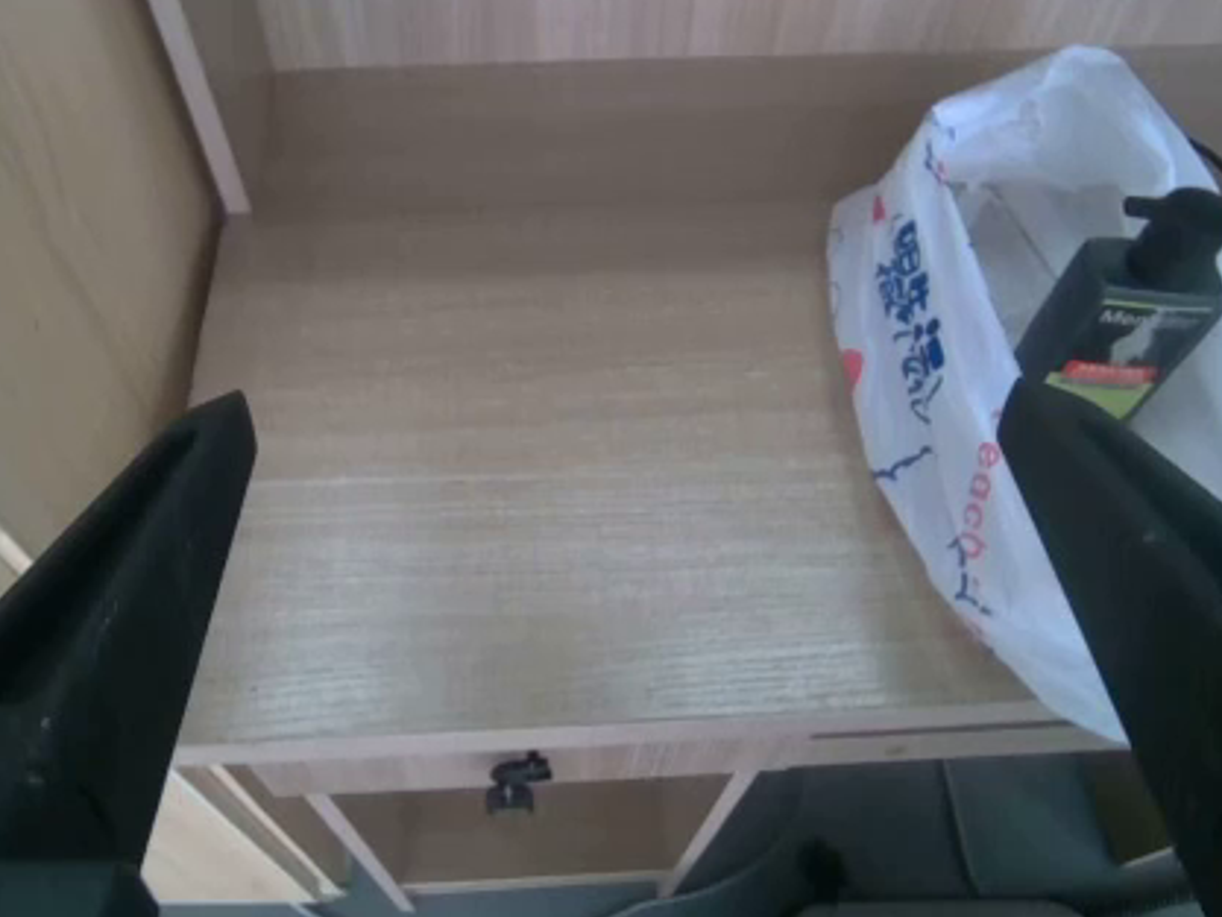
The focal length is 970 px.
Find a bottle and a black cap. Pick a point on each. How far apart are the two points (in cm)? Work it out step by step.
Bottle: pixel (1135, 306), depth ~ 43.8 cm
Black cap: pixel (1188, 218), depth ~ 40.9 cm
Gap in the image plane ~ 3.3 cm
Depth gap = 43.8 - 40.9 = 2.9 cm
Distance = sqrt(gap in the image plane**2 + depth gap**2) = sqrt(3.3**2 + 2.9**2) = 4.4 cm
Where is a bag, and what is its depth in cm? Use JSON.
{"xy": [953, 241], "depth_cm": 45.1}
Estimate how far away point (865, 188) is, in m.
0.553
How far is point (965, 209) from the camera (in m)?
0.586
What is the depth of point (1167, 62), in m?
0.686
